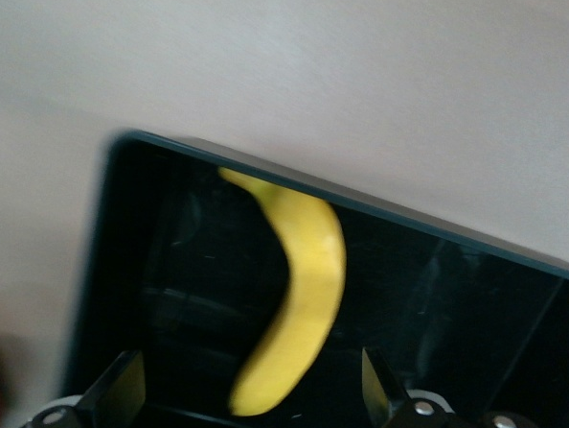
[request] I'd like the distance from the camera to the box at 161,270.
[reply] about 27.2 cm
[request] Depth to the banana at 300,299, please.
[reply] about 24.6 cm
[request] How far away does the surface at 440,4 sit from the point where this was shot?
[reply] about 23.2 cm
[request] From this vantage point, how far off is the surface at 233,271?
[reply] about 27.5 cm
[request] How far does the camera sit from the surface at 492,277?
[reply] about 28.4 cm
[request] What's the camera depth reading for the surface at 466,342?
[reply] about 29.9 cm
[request] What's the as-the-crow-flies distance from the box at 161,270 to the surface at 492,277?
[reply] about 25.1 cm
[request] Give me the range from the camera to the surface at 21,384.
[reply] about 29.5 cm
